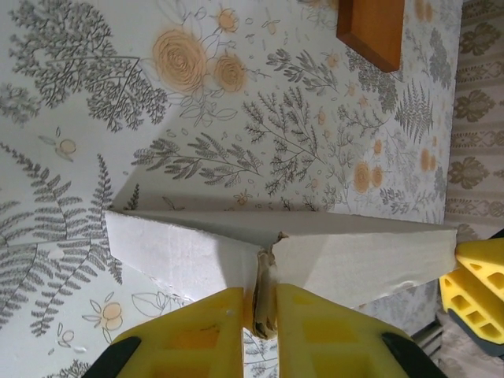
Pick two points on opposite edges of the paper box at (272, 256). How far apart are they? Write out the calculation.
Actual size ≈ 23.1 cm
Endpoints: (111, 249), (455, 265)
Size in pixels = sqrt((455 - 111)^2 + (265 - 249)^2) = 344 px
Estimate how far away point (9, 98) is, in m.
0.15
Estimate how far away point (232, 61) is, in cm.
23.4
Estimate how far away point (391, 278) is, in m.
0.16
